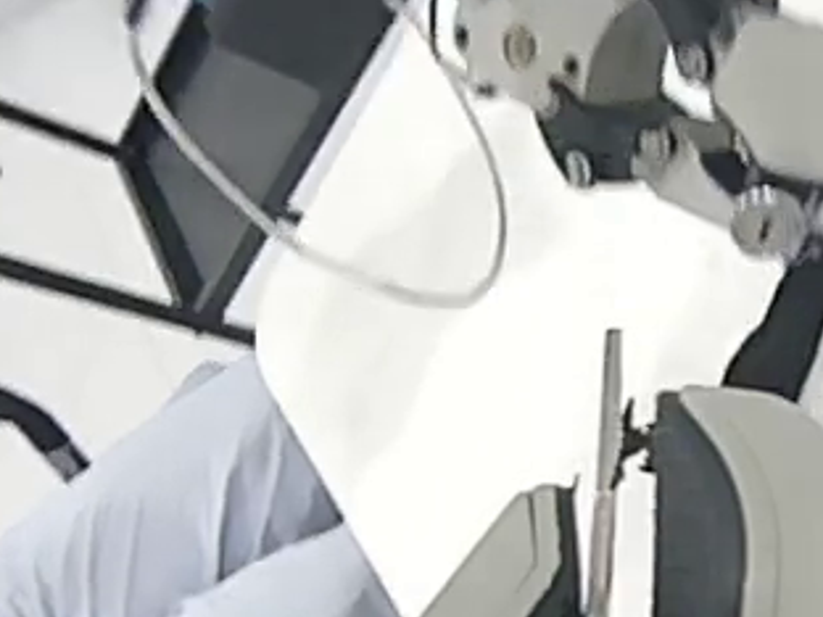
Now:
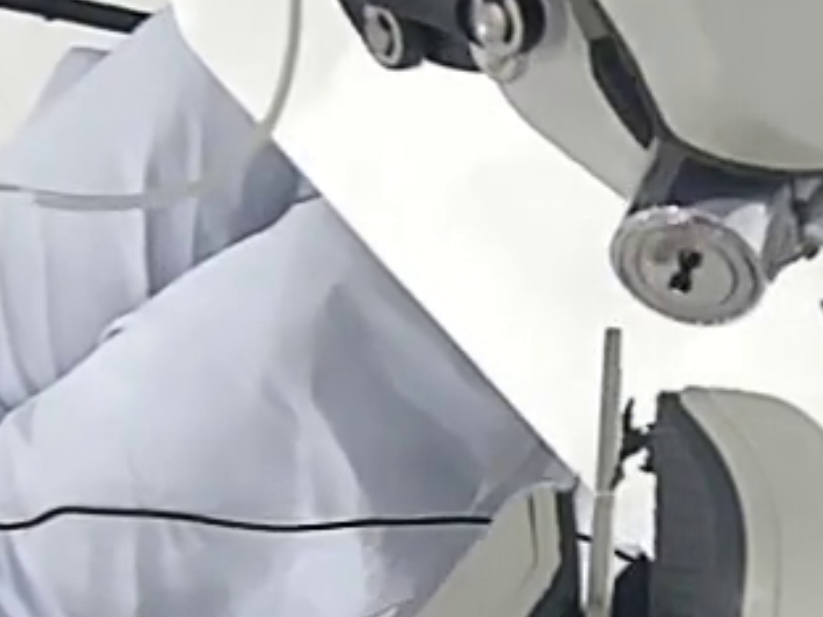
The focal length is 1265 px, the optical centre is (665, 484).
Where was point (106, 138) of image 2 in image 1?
[200, 447]
